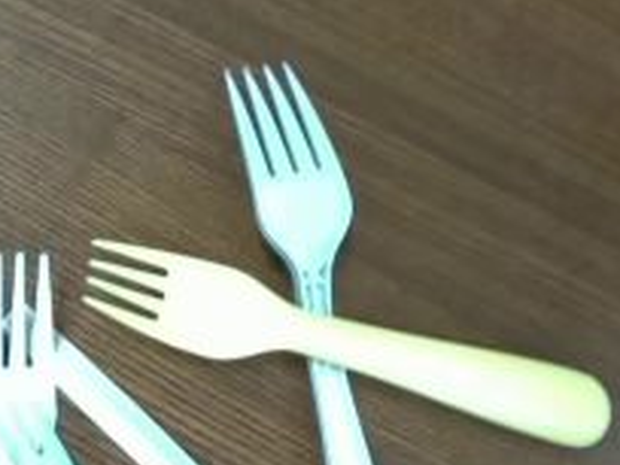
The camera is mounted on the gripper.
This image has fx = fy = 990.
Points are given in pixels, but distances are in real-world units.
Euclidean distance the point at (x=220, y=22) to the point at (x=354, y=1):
4.3 centimetres
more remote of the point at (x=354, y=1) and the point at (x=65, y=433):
the point at (x=354, y=1)
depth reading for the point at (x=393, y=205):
30.2 centimetres
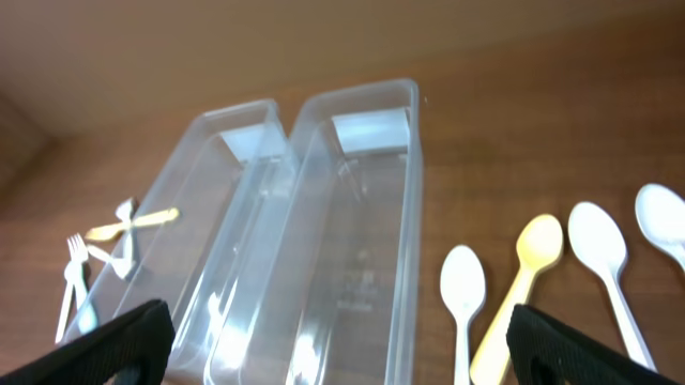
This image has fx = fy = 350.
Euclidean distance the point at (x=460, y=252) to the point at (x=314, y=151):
23.7 centimetres
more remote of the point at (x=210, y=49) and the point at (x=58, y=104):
the point at (x=58, y=104)
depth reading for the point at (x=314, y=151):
46.7 centimetres
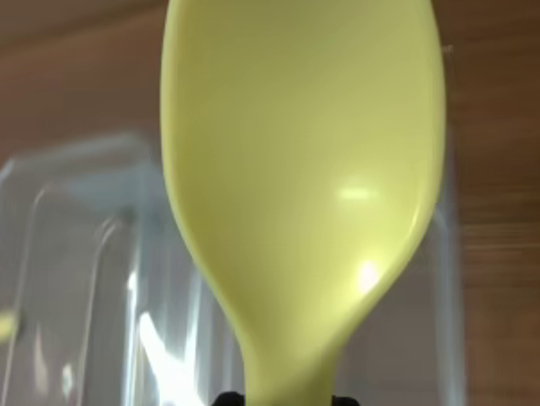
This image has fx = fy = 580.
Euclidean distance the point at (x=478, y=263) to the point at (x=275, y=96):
27.6 centimetres
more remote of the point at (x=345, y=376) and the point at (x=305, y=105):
the point at (x=345, y=376)
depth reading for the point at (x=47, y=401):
44.9 centimetres
